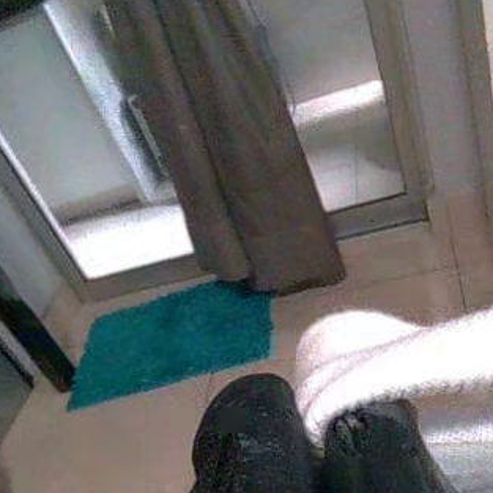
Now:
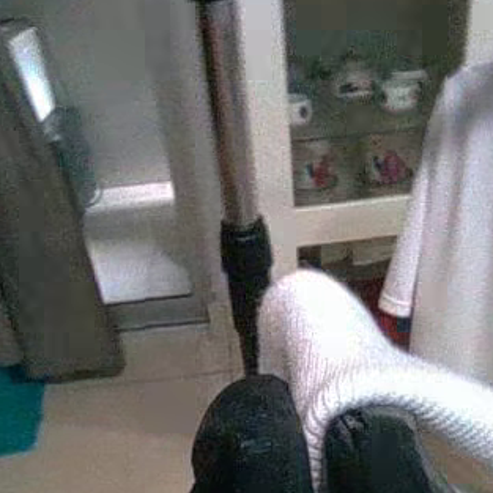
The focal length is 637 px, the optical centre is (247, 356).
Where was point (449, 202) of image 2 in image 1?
out of view
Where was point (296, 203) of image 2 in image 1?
out of view
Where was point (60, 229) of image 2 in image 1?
[279, 139]
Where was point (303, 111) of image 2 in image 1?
out of view
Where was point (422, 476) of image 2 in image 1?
on the gripper
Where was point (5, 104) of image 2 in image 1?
[220, 22]
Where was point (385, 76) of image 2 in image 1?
out of view
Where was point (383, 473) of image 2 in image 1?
on the gripper
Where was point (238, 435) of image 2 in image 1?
on the gripper
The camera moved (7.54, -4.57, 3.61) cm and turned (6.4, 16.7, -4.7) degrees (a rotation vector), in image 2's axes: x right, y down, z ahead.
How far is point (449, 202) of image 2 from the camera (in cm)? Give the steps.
Match in image 1: out of view, so can't triangulate
Estimated depth ≈ 49.1 cm
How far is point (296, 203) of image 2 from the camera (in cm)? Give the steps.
Match in image 1: out of view, so can't triangulate
Estimated depth ≈ 92.3 cm
